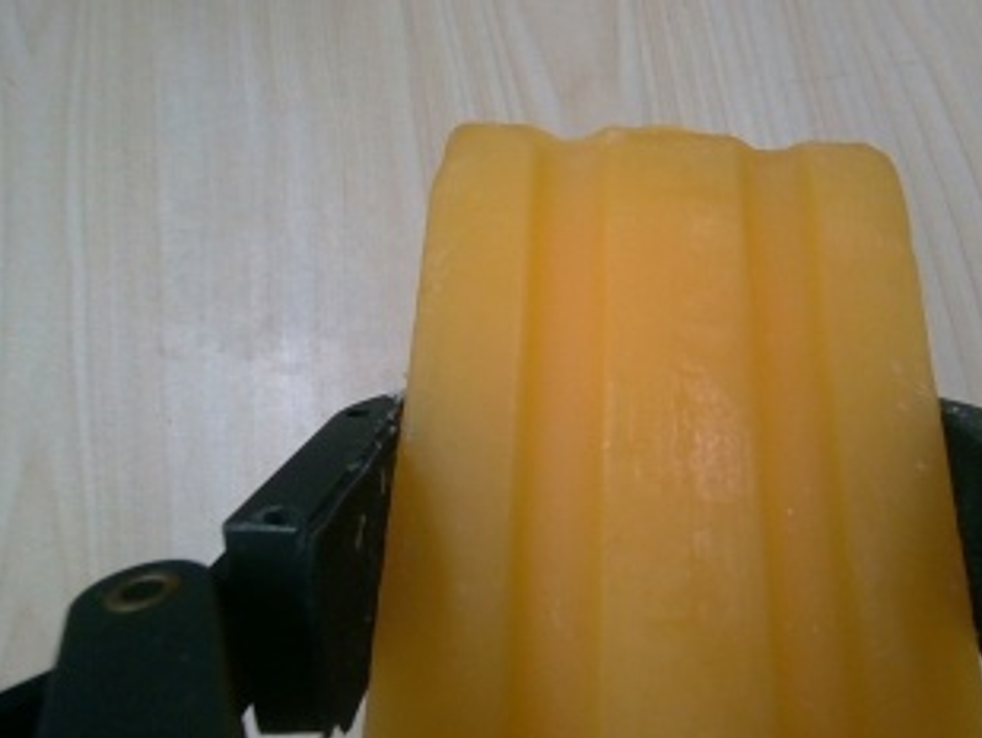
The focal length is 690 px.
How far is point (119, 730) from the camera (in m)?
0.046
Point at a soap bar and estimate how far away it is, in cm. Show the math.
Location: (675, 590)
Edge pixels: (402, 443), (942, 443)
Apparent size = 942 - 402 = 540 px
Real size ≈ 6.5 cm
Depth = focal length × real size / apparent size = 690 × 6.5 / 540 = 8.3 cm
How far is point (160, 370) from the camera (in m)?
0.205
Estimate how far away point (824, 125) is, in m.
0.234
